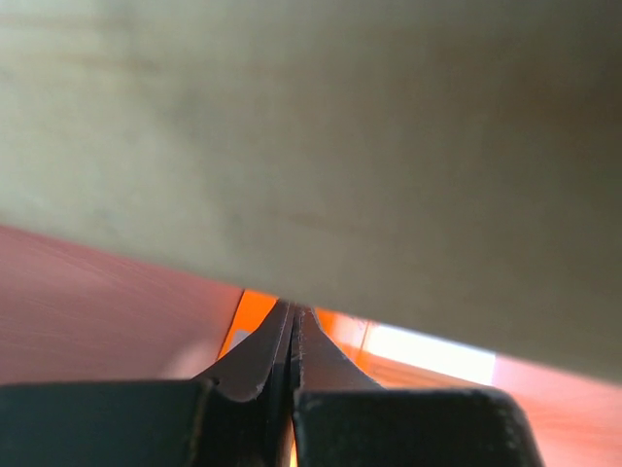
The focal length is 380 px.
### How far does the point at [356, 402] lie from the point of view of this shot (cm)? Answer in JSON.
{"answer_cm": 3.2}

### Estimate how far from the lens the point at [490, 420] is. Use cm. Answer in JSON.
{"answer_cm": 3.1}

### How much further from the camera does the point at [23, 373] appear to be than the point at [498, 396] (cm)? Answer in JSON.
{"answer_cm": 6.6}

